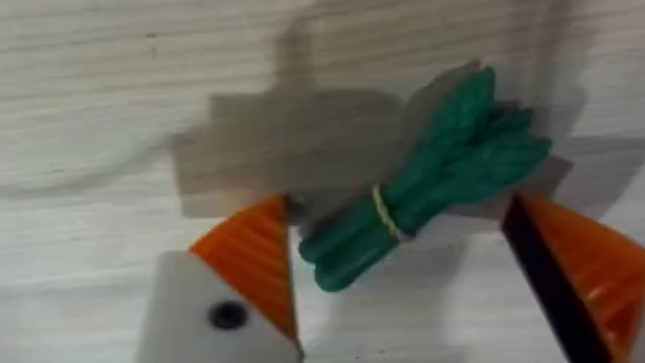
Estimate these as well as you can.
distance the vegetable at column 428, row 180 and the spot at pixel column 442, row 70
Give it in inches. about 1.4 inches
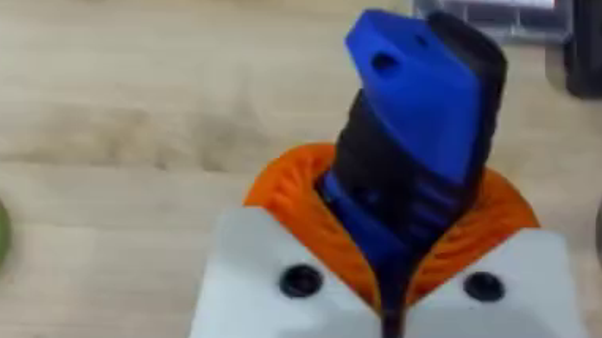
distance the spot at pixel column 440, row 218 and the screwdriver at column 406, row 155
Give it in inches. about 0.8 inches
